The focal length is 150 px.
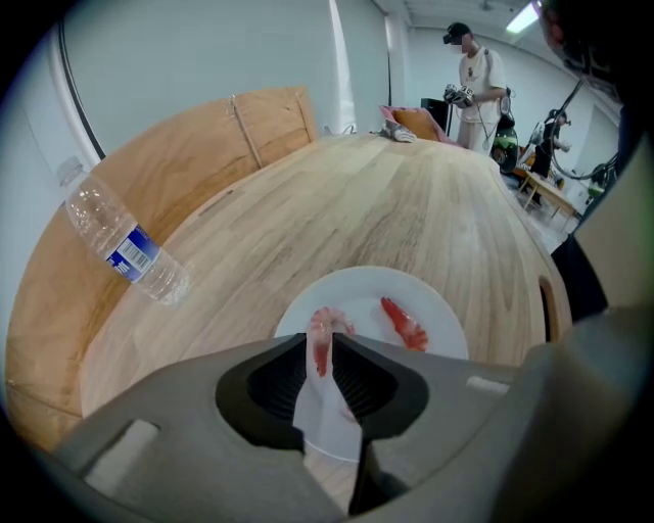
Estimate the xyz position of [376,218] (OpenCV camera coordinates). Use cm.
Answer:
(7.3, -6.0, 21.2)

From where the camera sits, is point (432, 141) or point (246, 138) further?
point (432, 141)

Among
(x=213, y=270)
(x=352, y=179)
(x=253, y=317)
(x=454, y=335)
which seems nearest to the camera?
(x=454, y=335)

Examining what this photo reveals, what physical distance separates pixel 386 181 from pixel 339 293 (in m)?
0.257

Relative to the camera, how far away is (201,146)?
1.023ft

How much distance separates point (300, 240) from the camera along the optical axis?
207 mm

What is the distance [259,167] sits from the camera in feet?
1.647

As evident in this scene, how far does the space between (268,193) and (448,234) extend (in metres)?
0.348

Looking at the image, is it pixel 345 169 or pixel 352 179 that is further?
pixel 345 169

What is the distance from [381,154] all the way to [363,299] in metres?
0.445

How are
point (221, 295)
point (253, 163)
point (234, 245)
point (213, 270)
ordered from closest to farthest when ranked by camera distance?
point (221, 295) < point (213, 270) < point (234, 245) < point (253, 163)

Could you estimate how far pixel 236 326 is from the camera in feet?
0.471

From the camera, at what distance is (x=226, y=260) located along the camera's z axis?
0.207 m

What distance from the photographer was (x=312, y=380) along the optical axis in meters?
0.115

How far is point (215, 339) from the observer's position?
13.6cm

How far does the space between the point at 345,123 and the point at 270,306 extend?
1.782 meters

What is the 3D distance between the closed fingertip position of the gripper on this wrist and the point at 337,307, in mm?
31

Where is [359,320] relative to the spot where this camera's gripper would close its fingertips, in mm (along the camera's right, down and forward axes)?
(22, 2, 23)

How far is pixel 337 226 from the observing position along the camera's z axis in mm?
214

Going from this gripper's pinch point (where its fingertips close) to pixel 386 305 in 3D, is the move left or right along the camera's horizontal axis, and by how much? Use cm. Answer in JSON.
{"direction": "right", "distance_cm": 4.7}

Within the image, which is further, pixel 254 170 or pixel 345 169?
pixel 254 170

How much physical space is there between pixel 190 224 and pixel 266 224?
258 millimetres

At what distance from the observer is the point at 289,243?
0.679ft

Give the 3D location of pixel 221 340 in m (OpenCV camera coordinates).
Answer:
(-0.111, 0.086, 0.135)

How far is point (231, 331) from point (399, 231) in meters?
0.233

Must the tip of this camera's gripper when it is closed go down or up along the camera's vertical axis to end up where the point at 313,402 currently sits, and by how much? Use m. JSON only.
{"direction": "down", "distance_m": 0.058}

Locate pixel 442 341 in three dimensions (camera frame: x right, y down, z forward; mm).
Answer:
(97, 68, 101)
